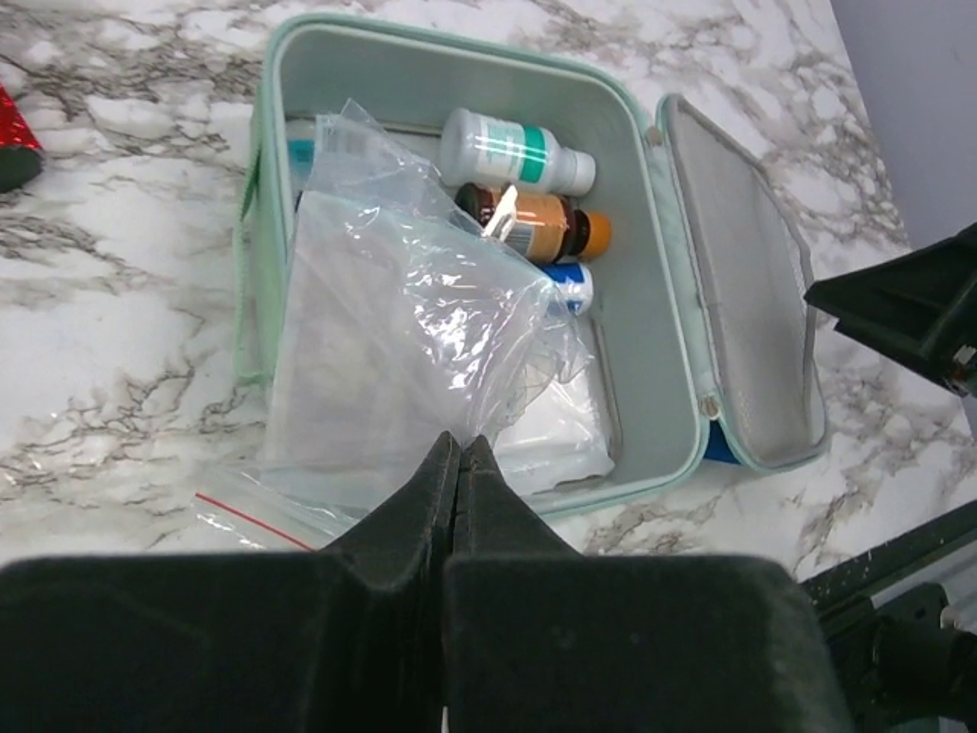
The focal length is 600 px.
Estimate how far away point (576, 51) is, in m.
0.479
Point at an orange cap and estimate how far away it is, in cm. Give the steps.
Pixel: (599, 240)
Opposite edges: (592, 259), (601, 214)
Size in the image = √((601 - 592)² + (259 - 214)²) = 46 px
Actual size ≈ 2.9 cm
Distance from the camera = focal length · actual size / size in the image = 600 · 2.9 / 46 = 37.8 cm
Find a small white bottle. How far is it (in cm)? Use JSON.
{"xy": [486, 151], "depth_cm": 35.3}
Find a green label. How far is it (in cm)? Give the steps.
Pixel: (535, 153)
Opposite edges: (531, 182), (536, 127)
Size in the image = √((536 - 531)² + (182 - 127)²) = 55 px
Actual size ≈ 3.4 cm
Distance from the camera = focal length · actual size / size in the image = 600 · 3.4 / 55 = 37.1 cm
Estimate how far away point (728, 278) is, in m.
0.384
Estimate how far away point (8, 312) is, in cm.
27.5
